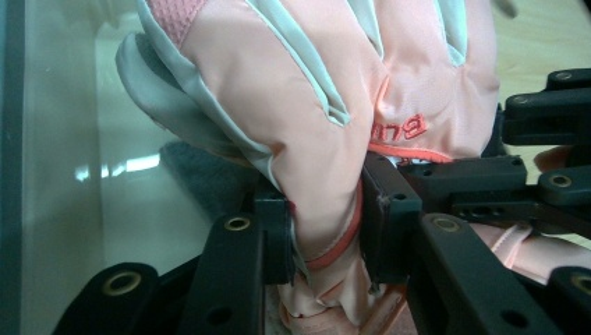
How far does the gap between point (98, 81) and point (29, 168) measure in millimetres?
98

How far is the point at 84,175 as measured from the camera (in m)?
0.14

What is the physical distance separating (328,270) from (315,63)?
6.0 cm

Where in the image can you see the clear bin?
(84, 168)

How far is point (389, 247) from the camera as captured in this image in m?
0.08

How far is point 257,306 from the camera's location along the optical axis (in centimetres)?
5.0

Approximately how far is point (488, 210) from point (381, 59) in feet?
0.17

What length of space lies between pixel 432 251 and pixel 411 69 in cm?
5.2

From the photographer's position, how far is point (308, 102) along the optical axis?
7.4 cm

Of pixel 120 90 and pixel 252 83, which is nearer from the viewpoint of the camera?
pixel 252 83

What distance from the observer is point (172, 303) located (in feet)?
0.21

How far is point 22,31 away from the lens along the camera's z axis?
0.294ft

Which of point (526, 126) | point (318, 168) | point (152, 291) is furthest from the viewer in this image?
point (526, 126)

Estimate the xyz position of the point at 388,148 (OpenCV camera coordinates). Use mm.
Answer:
(30, -6, 97)

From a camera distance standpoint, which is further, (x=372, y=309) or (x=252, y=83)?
(x=372, y=309)

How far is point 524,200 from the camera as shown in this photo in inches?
3.19

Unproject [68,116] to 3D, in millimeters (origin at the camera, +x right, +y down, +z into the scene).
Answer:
(-99, -22, 132)

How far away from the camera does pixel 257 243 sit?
6.5cm
